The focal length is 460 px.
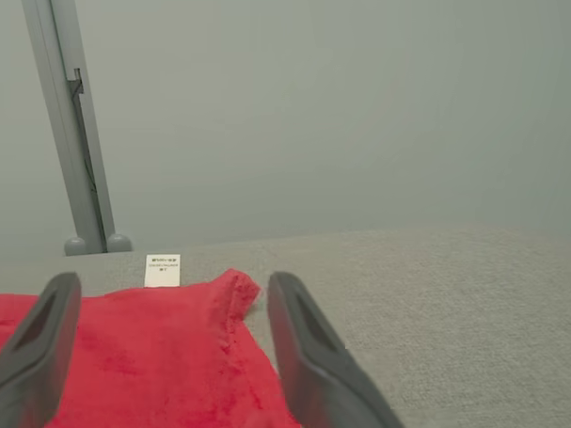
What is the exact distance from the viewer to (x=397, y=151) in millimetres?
739

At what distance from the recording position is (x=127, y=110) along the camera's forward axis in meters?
0.643

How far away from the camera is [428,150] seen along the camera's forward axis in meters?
0.746

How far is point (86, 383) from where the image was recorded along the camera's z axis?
0.230 meters

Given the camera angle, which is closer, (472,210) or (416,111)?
(416,111)

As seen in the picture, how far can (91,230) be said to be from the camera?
70.7cm

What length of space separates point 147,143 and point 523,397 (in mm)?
552

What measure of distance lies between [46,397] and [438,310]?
295mm

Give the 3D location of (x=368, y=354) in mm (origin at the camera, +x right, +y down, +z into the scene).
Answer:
(46, 82, 284)

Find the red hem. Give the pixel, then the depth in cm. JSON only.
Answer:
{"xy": [147, 357], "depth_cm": 24.8}

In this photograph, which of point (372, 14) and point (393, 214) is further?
point (393, 214)

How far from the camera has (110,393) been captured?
22.4cm

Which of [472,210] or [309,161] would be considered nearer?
[309,161]

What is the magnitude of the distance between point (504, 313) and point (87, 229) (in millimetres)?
585

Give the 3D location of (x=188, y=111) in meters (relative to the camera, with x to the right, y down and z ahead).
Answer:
(-0.137, -0.147, 0.661)

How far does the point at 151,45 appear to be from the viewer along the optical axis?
618 millimetres

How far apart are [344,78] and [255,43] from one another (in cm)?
13.2

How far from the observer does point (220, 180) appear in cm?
70.9
